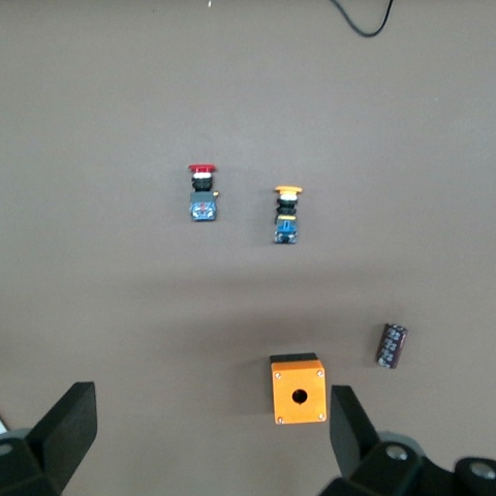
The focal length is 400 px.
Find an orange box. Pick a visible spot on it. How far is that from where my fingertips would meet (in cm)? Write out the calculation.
Where the fingertips would meet: at (217, 395), depth ≈ 16.4 cm
Orange box: at (299, 374), depth ≈ 55.5 cm
Forward = object depth - fingertip depth = 55.5 - 16.4 = 39.1 cm
Right of the fingertips ≈ 8.8 cm
Down from the fingertips ≈ 11.4 cm
Straight-line distance = √(forward² + right² + down²) = √(39.1² + 8.8² + 11.4²) = 41.7 cm
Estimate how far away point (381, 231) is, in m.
0.593
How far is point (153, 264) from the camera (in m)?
0.597
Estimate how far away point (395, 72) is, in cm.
56.9
